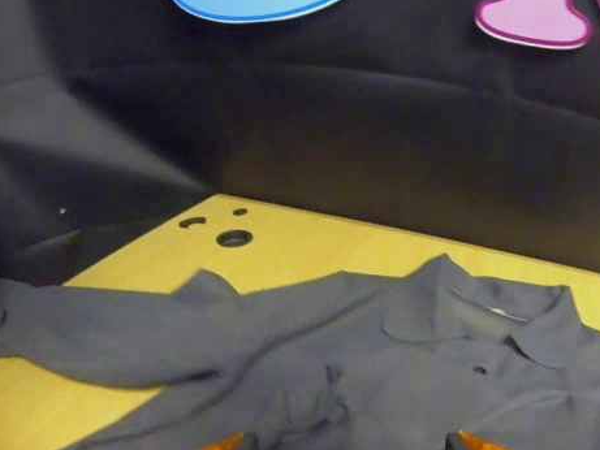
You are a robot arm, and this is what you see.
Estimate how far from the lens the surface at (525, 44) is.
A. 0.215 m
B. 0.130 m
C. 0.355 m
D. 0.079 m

C

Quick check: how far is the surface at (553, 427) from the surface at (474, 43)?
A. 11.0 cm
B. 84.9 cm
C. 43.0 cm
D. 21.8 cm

C

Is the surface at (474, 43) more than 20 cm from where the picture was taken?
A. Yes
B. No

A

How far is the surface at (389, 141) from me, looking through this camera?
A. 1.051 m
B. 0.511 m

B

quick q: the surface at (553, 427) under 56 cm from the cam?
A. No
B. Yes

B

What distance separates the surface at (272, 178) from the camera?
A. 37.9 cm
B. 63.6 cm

B

